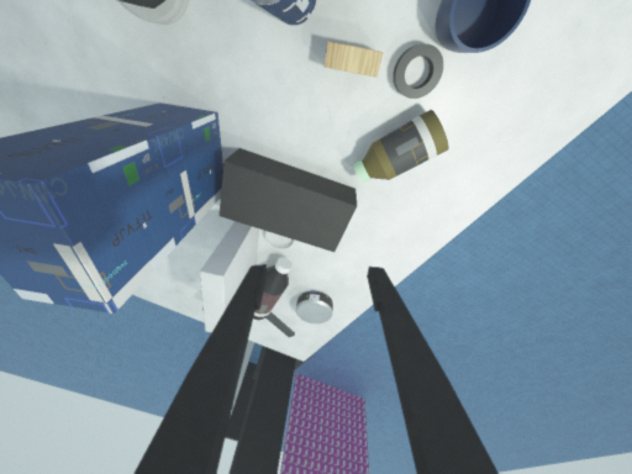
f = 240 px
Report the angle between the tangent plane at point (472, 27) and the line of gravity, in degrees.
90 deg
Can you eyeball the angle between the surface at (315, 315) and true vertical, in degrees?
90 deg
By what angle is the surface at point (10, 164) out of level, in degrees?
90 deg
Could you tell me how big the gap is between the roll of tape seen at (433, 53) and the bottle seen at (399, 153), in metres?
0.017 meters
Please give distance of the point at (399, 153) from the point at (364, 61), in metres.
0.109 meters
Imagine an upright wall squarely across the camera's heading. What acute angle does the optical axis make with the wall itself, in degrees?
36 deg
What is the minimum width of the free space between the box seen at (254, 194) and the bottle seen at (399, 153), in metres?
0.023 meters
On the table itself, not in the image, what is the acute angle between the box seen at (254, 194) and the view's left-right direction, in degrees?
18 deg
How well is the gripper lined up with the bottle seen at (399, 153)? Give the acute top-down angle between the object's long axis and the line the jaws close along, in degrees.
34 deg
